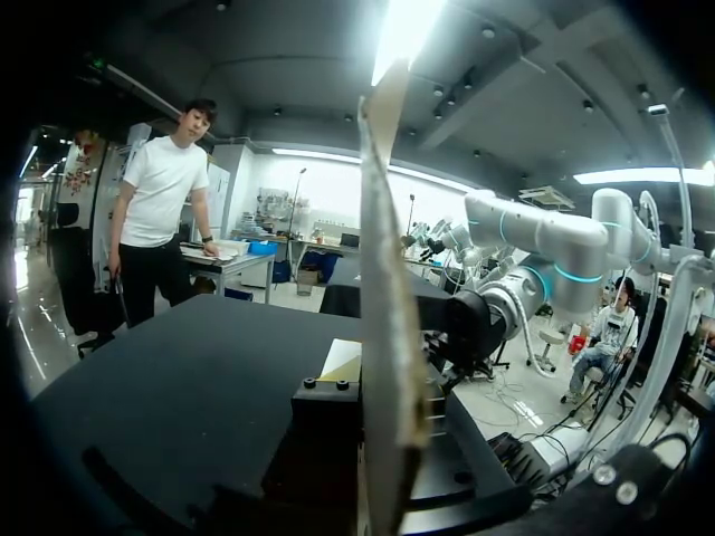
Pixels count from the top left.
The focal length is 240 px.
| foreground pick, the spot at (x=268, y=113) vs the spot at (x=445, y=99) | The spot at (x=445, y=99). |
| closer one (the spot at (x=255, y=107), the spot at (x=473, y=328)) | The spot at (x=473, y=328). |
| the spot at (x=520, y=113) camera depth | 223 centimeters. |
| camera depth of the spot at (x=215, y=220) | 336 centimeters. |
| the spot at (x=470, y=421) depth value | 30 centimeters. |
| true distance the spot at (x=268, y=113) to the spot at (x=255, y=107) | 33 centimeters. |
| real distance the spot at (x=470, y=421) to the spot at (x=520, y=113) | 382 centimeters. |
